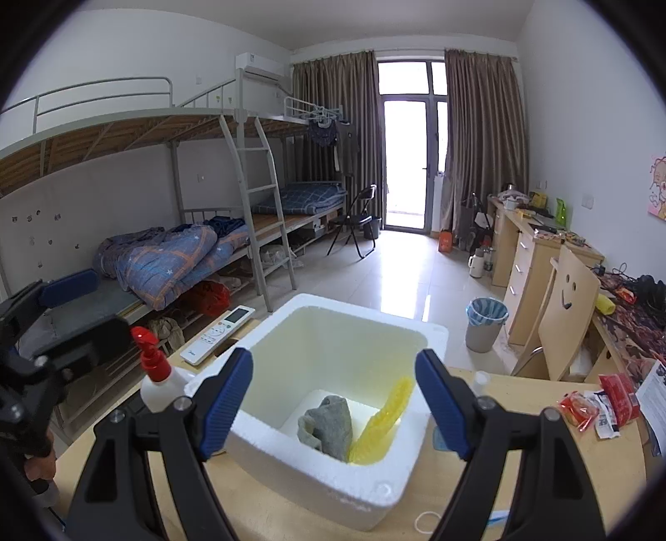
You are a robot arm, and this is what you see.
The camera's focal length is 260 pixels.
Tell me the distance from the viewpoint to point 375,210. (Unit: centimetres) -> Roughly 344.4 cm from the viewpoint.
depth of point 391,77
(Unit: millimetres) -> Depth: 2663 mm.
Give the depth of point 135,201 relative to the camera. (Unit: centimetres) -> About 169.3 cm.
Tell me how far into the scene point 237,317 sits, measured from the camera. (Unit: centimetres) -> Approximately 51.0 cm.
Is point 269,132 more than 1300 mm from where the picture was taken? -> yes
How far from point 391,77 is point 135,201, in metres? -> Close to 3.535 m.
